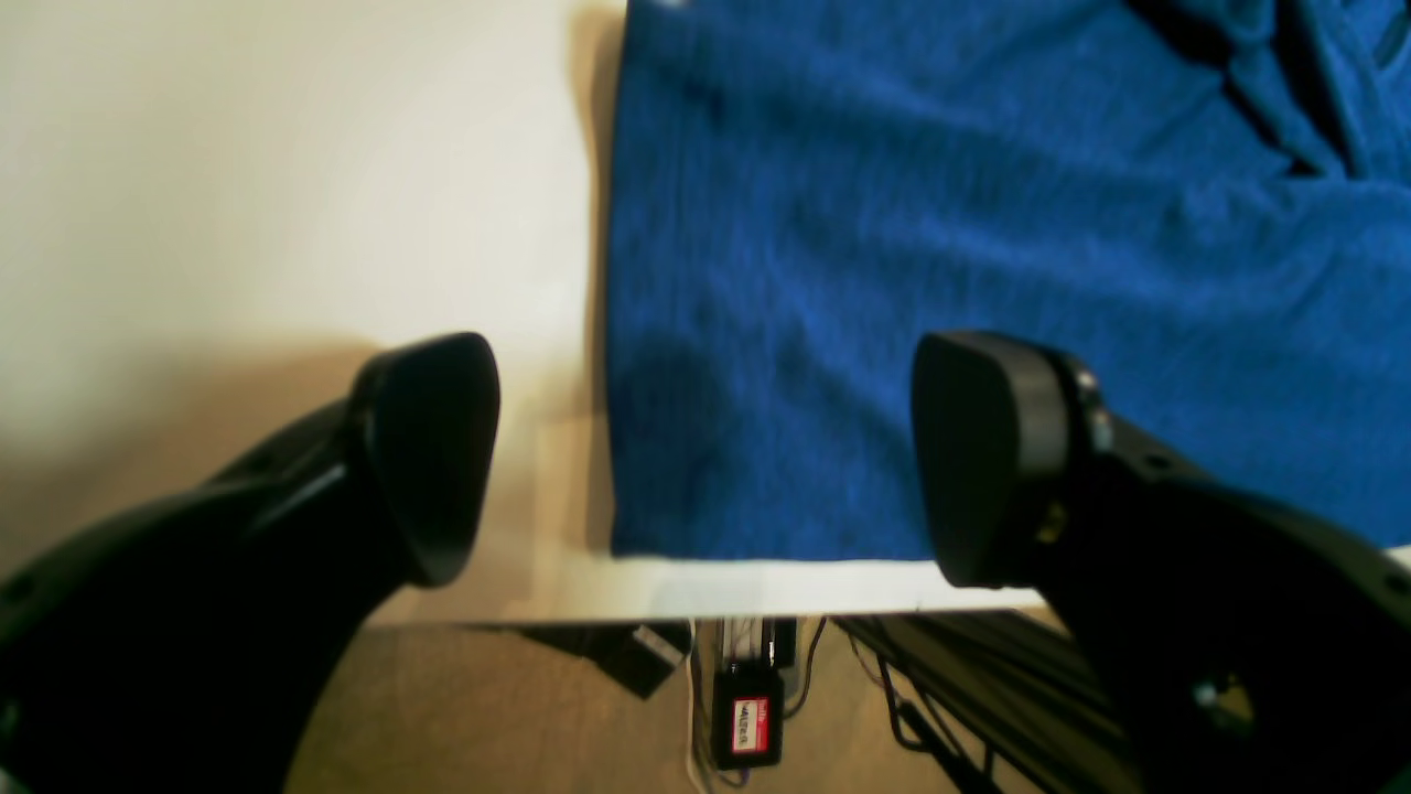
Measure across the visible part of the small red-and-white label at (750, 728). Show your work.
Actual span: about 7.4 cm
Edge pixels: (750, 698), (750, 752)
Span in the image = 752 - 698 = 54 px
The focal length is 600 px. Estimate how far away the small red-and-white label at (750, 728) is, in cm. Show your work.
Depth = focal length * actual span / span in the image = 600 * 7.4 / 54 = 82.2 cm
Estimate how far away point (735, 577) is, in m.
0.157
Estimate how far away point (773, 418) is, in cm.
15.6
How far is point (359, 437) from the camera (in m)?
0.068
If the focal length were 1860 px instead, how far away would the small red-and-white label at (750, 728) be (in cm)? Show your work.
Depth = focal length * actual span / span in the image = 1860 * 7.4 / 54 = 254.9 cm
